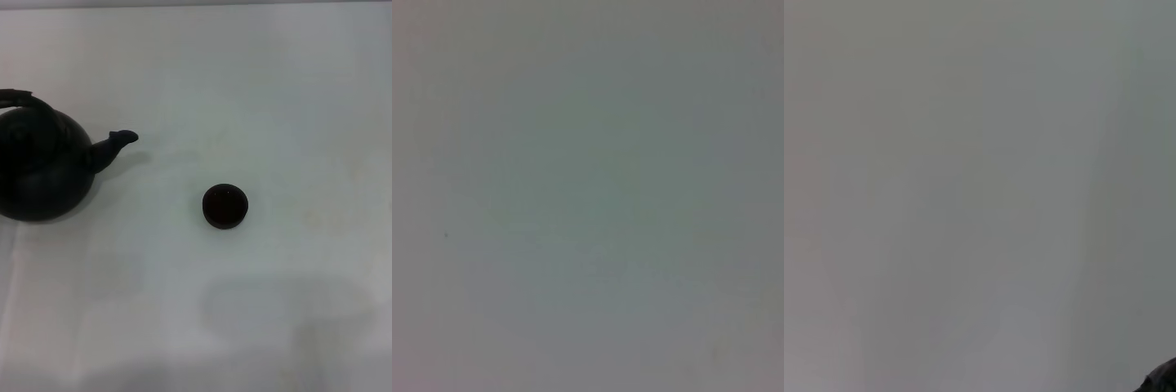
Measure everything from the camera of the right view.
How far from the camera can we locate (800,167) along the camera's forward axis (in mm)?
408

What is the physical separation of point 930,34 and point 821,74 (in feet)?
0.298

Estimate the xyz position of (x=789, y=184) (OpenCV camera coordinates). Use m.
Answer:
(-0.152, -0.010, 0.410)

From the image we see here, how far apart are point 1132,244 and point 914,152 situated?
0.704 ft

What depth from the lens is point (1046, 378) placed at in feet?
1.552

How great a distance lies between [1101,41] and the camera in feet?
1.481

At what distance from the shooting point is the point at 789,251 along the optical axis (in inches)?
16.68

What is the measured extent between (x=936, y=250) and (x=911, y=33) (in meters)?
0.182

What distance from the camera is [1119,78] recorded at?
45.7cm

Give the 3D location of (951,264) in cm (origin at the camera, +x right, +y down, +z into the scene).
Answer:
(-2.5, 6.0, 44.8)

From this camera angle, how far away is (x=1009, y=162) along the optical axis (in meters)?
0.446

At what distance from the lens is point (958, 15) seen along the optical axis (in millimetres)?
415

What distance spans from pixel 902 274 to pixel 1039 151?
162 mm

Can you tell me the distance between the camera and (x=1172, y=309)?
0.476 meters

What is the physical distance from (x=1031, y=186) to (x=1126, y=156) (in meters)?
0.091

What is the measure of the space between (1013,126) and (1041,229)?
0.310ft

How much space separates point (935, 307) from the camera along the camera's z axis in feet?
1.486

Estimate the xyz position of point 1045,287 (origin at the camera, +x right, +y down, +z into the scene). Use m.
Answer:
(0.059, 0.082, 0.462)
